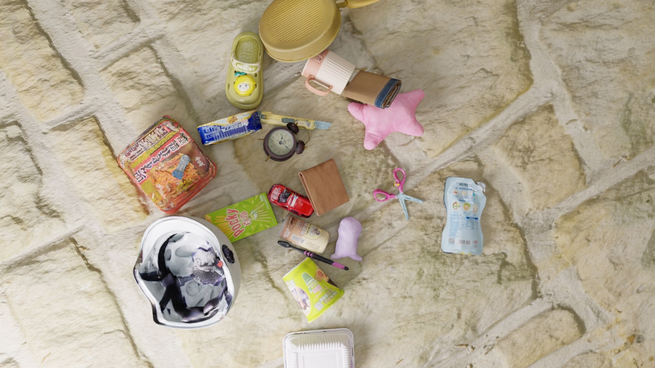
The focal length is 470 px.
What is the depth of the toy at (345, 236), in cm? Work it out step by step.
Opposite edges: (351, 216), (351, 258)
Physical span: about 10.3 cm
Span in the image = 258 - 216 = 42 px
Depth = focal length * physical span / span in the image = 470 * 10.3 / 42 = 115.3 cm
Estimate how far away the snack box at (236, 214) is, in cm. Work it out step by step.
Opposite edges: (205, 219), (266, 195)
Physical span: about 15.9 cm
Span in the image = sqrt((266 - 205)^2 + (219 - 195)^2) = 66 px
Depth = focal length * physical span / span in the image = 470 * 15.9 / 66 = 113.2 cm
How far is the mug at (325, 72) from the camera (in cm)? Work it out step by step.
Opposite edges: (306, 62), (346, 85)
Physical span: about 11.0 cm
Span in the image = sqrt((346 - 306)^2 + (85 - 62)^2) = 46 px
Depth = focal length * physical span / span in the image = 470 * 11.0 / 46 = 112.4 cm
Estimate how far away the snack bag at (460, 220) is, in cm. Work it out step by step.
Opposite edges: (466, 178), (461, 253)
Physical span: about 18.9 cm
Span in the image = sqrt((466 - 461)^2 + (253 - 178)^2) = 75 px
Depth = focal length * physical span / span in the image = 470 * 18.9 / 75 = 118.4 cm
